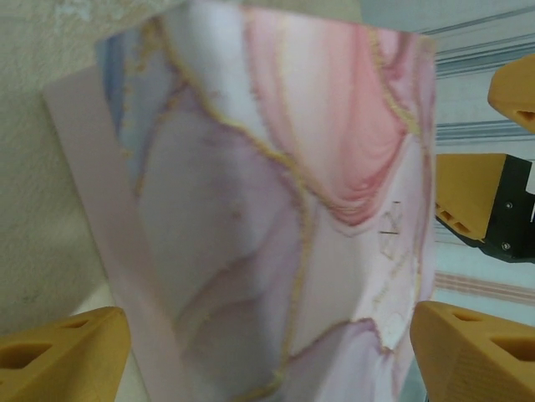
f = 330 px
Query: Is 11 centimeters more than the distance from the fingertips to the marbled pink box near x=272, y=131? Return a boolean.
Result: true
